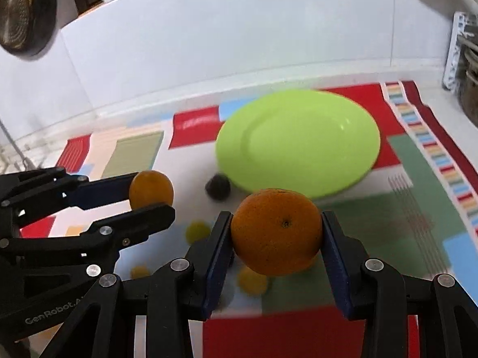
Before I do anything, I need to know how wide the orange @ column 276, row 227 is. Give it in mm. 38 millimetres.
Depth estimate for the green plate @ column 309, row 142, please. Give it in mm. 332 millimetres.
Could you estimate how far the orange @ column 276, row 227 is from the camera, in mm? 94 millimetres.
